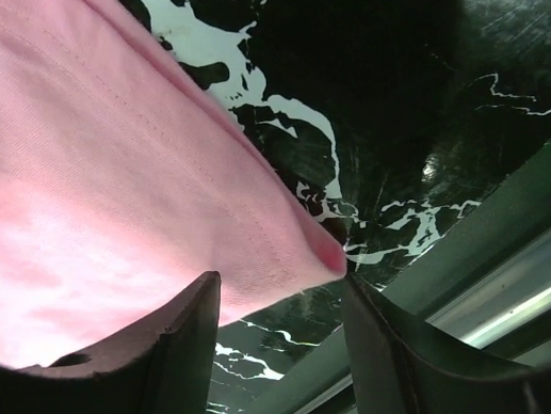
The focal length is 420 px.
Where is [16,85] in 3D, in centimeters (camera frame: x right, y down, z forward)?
(-7.2, -3.4, 11.9)

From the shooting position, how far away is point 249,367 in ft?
0.67

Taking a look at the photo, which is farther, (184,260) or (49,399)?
(184,260)

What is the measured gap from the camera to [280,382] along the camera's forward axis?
0.713 feet

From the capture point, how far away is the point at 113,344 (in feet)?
0.28

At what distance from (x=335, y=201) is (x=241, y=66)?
0.160ft

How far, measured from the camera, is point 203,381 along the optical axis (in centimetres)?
11.5

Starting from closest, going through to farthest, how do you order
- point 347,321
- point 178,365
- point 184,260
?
point 178,365
point 347,321
point 184,260

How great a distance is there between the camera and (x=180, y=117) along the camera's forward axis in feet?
0.39

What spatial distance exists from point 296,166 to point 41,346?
16.3cm

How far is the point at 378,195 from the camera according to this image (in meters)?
0.13

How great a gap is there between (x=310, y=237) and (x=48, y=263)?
0.10 m

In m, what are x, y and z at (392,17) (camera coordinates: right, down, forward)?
(0.026, -0.042, 0.095)

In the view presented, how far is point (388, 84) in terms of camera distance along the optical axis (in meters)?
0.10

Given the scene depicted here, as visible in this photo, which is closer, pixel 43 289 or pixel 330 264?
pixel 330 264

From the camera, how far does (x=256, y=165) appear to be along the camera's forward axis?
0.407ft

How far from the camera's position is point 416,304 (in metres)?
0.17

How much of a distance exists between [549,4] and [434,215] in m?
0.06

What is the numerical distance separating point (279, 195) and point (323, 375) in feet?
0.40

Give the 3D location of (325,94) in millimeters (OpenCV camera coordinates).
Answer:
(13, -29, 109)

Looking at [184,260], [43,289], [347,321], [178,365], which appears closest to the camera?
[178,365]

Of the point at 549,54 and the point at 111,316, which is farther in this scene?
the point at 111,316
